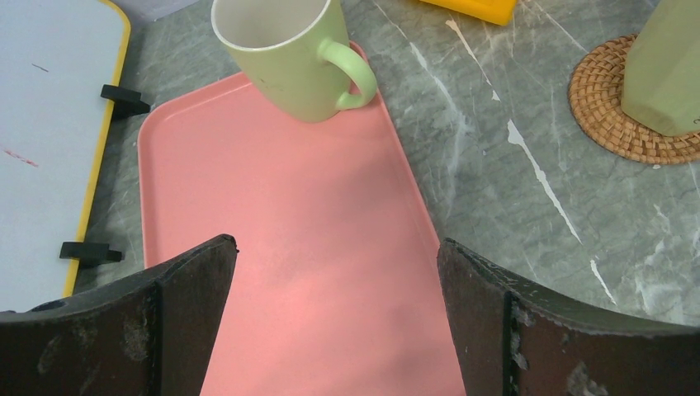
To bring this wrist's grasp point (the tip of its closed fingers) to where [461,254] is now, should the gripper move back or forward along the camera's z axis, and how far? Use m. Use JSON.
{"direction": "back", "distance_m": 0.031}

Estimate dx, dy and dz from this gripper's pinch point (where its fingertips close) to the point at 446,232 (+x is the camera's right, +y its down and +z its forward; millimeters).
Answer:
(75, 5, 104)

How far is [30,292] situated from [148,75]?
0.230 meters

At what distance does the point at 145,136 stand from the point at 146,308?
296mm

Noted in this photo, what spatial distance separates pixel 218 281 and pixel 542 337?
0.346 feet

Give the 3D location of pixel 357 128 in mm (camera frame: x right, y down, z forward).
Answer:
(7, -59, 292)

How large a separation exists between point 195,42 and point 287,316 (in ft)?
0.983

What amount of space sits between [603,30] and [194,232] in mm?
367

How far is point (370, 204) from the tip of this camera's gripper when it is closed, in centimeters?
12.3

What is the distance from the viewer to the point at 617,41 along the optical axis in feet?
0.879

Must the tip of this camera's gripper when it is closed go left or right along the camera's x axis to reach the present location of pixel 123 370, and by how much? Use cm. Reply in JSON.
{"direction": "left", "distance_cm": 4.3}

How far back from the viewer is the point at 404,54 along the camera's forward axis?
1.021ft

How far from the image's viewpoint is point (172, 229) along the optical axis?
0.299m

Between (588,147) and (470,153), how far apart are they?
80 mm

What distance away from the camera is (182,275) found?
10.2 cm

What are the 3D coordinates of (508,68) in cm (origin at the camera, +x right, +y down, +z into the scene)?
(12.8, -10.7, 28.6)

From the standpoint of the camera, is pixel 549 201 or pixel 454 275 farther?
pixel 549 201

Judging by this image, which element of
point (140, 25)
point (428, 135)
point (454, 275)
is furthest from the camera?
point (140, 25)

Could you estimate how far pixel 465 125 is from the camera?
10.90 inches

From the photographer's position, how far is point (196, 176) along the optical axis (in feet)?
1.021

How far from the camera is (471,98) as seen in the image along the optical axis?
0.929ft

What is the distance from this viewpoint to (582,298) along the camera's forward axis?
0.222m

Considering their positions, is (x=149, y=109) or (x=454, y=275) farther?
(x=149, y=109)

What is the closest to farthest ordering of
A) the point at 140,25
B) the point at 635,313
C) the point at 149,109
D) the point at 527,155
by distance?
the point at 635,313
the point at 527,155
the point at 149,109
the point at 140,25

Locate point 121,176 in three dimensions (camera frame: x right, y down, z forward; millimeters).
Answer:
(-215, -22, 333)

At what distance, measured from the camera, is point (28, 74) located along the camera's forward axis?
0.977ft
